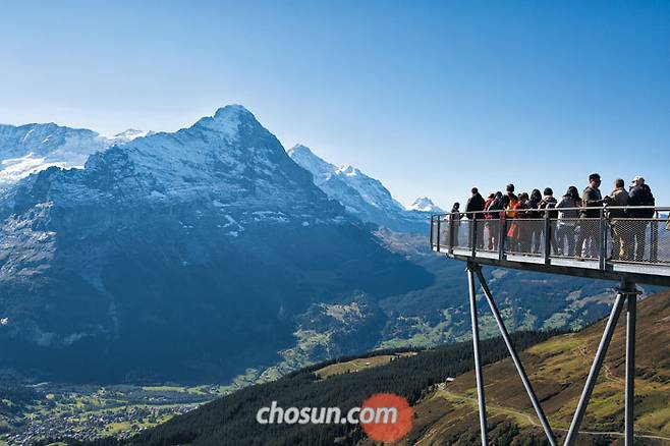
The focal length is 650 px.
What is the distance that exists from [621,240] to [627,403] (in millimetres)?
4165

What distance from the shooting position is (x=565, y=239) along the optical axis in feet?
62.4

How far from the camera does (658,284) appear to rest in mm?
15562

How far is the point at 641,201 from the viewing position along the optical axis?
18.8 meters

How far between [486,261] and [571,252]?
606cm

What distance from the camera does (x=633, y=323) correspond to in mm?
17062

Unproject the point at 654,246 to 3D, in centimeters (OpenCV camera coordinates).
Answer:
(790, 59, 1609)

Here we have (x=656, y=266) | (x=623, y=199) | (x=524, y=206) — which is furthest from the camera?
(x=524, y=206)

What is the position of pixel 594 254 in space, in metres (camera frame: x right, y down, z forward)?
(7.07, 0.85, 17.73)

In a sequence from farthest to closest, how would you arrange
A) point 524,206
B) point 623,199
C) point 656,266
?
point 524,206 > point 623,199 > point 656,266

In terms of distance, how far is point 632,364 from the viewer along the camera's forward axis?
1683 centimetres

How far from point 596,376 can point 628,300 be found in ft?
7.09

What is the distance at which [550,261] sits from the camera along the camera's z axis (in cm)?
1905

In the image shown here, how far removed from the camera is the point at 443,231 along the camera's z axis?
1167 inches

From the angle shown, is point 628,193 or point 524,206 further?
point 524,206

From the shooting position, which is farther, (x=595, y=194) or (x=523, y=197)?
(x=523, y=197)

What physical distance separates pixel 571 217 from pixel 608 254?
279 centimetres

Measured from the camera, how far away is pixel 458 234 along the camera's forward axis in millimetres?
27438

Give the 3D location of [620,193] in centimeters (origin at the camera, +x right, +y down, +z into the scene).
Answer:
(829, -84, 1888)

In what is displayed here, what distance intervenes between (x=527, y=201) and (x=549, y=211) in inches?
157

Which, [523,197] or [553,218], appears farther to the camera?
[523,197]

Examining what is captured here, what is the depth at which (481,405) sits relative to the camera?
26.4 metres

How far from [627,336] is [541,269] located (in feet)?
12.1
